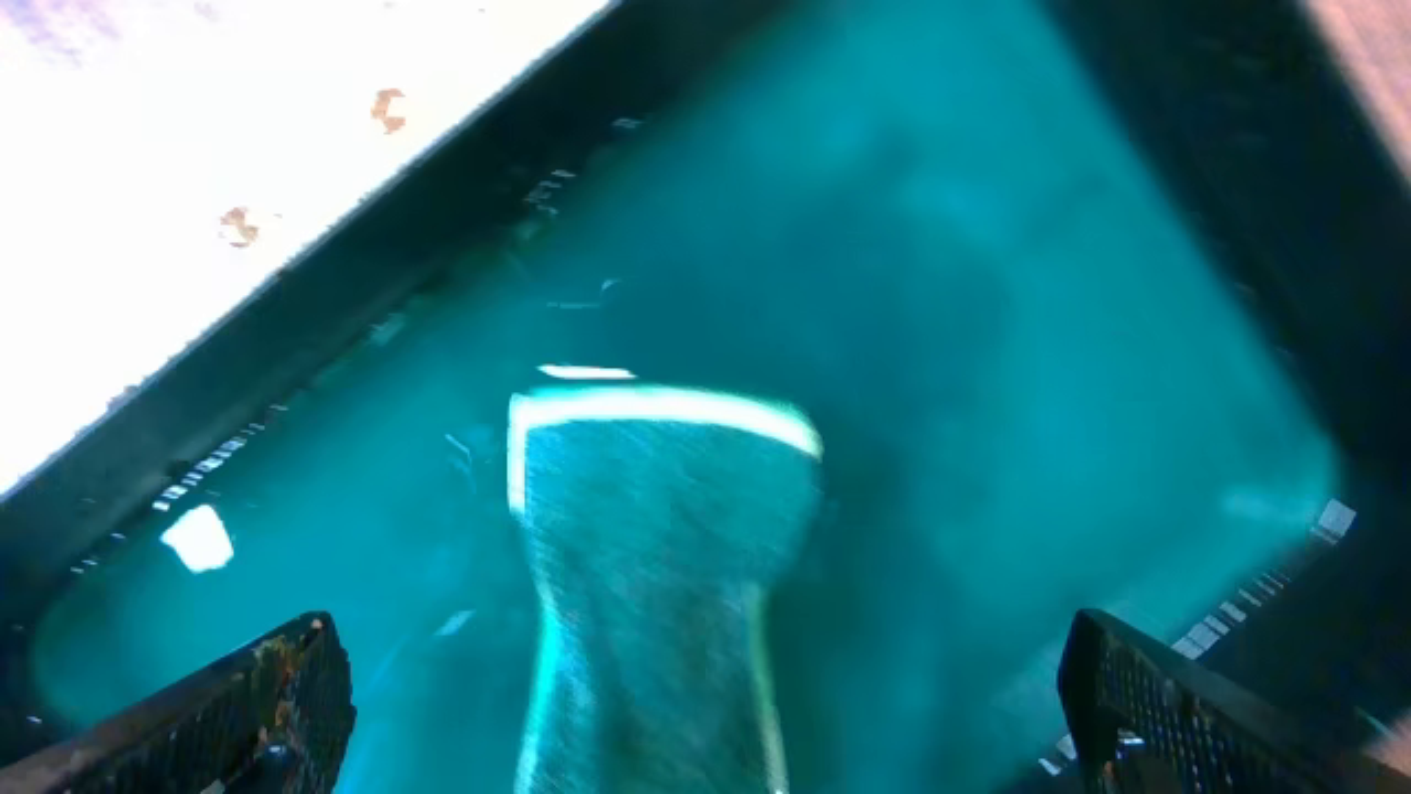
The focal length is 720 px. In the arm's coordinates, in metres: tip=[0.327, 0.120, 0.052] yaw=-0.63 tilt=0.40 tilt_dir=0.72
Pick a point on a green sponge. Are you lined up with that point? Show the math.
Green sponge: pixel (651, 550)
Where the gripper would land: (677, 541)
Error right in the picture: about -0.005 m
Error up in the picture: about -0.003 m
Picture right, in the arm's axes = (cos(yaw), sin(yaw)) = (cos(-0.63), sin(-0.63)) = (0.808, -0.589)
Picture up, in the arm's axes = (-sin(yaw), cos(yaw)) = (0.589, 0.808)
Move = error right * picture right + error up * picture up = -0.005 * (0.808, -0.589) + (-0.003) * (0.589, 0.808) = (-0.006, 0.001) m
Target = tip + move = (0.327, 0.120) + (-0.006, 0.001) = (0.321, 0.121) m
Distance to move = sqrt((-0.006)^2 + 0.001^2) = 0.006 m
Lined up (within 0.02 m)? 0.006 < 0.02, so yes
